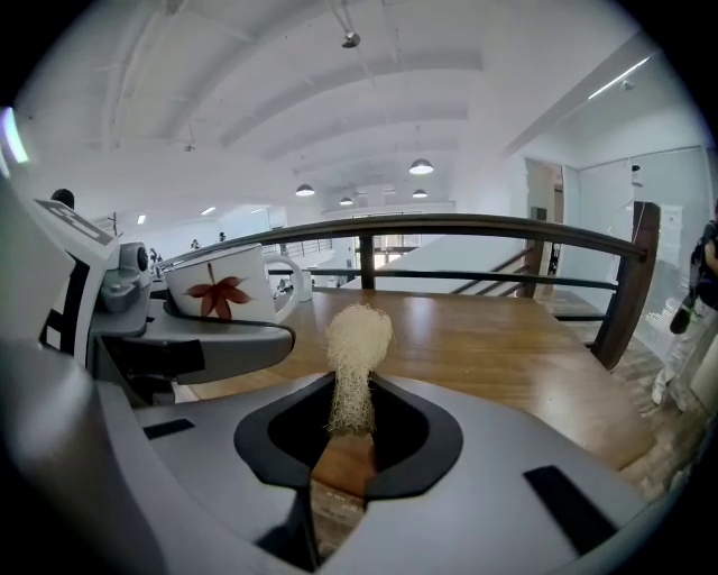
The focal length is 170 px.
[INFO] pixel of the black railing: (506, 230)
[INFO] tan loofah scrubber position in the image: (357, 361)
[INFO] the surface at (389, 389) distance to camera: 80 mm
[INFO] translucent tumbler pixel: translucent tumbler not visible
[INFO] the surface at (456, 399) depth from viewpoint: 66 mm
